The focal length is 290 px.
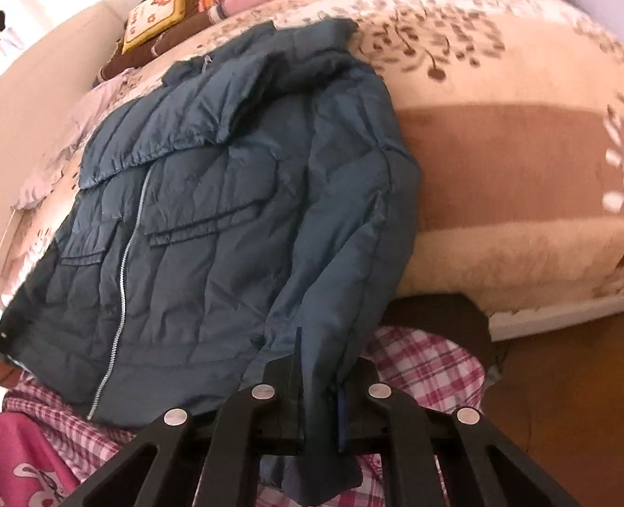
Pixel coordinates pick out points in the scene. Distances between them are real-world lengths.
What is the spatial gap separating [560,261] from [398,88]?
0.22 meters

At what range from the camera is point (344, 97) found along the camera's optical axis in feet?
0.79

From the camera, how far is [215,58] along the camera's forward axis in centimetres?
42.0

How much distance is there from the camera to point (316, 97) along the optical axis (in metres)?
0.26

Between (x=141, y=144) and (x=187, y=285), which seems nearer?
(x=187, y=285)

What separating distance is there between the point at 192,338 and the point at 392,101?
0.894 feet

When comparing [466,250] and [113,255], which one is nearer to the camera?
[466,250]

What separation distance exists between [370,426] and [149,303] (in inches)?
8.89

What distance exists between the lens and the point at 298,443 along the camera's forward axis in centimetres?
6.3

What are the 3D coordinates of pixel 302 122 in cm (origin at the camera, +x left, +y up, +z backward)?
(0.9, 12.2, -24.9)

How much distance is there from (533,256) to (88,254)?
1.492ft

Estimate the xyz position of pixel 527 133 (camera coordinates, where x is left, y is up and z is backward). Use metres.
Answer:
(-0.186, 0.108, -0.182)

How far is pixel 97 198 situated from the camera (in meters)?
0.33

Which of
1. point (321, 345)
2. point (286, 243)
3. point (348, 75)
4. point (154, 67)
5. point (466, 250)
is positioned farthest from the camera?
point (154, 67)

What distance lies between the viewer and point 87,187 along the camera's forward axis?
33.6cm

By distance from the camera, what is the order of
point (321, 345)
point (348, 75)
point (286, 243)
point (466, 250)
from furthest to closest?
1. point (348, 75)
2. point (286, 243)
3. point (466, 250)
4. point (321, 345)

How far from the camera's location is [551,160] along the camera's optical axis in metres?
0.17

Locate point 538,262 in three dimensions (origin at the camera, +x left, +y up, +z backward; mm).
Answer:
(-153, -4, -150)

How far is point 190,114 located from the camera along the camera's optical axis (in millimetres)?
257

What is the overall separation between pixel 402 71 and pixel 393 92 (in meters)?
0.05

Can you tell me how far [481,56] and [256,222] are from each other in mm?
337

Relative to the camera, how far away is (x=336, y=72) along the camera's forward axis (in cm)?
25.6

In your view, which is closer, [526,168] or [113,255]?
[526,168]
